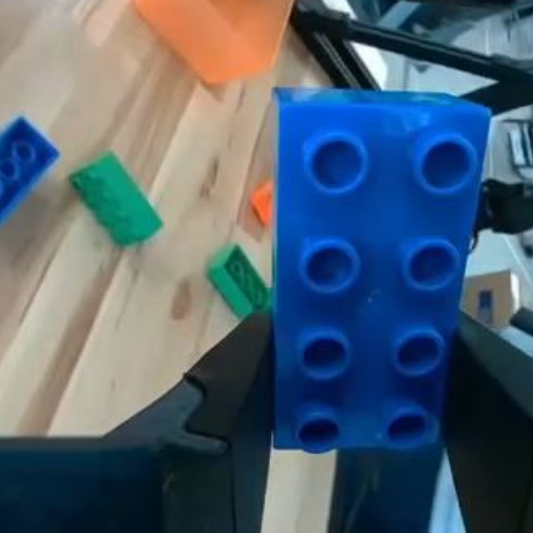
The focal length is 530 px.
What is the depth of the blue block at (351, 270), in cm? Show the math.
True size ≈ 3.3 cm
Endpoints: (275, 269), (463, 272)
Apparent size = √((463 - 275)² + (272 - 269)²) = 188 px
Distance from the camera = focal length × true size / apparent size = 530 × 3.3 / 188 = 9.3 cm
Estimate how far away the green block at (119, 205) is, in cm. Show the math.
True size ≈ 6.1 cm
Endpoints: (90, 165), (144, 239)
Apparent size = √((144 - 90)² + (239 - 165)²) = 92 px
Distance from the camera = focal length × true size / apparent size = 530 × 6.1 / 92 = 35.1 cm
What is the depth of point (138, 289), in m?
0.387
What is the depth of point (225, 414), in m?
0.065
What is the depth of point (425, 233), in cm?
9.2
